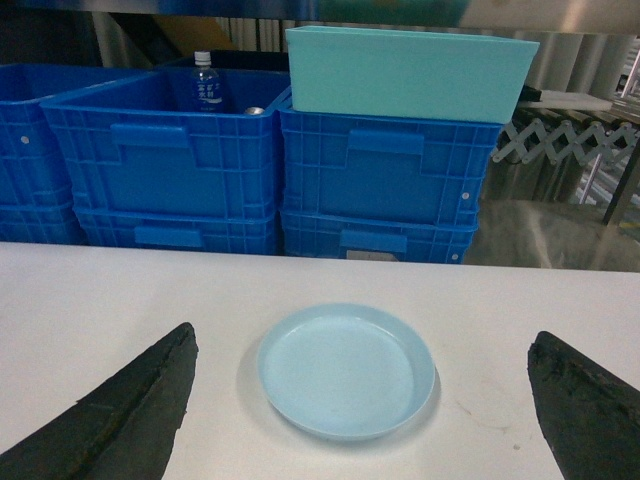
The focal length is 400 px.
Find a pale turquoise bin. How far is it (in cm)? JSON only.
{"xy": [405, 70], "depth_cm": 51.1}
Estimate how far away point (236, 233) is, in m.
0.621
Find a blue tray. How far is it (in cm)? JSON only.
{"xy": [346, 370], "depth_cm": 42.8}
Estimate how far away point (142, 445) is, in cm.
7.6
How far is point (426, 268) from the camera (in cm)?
61.0
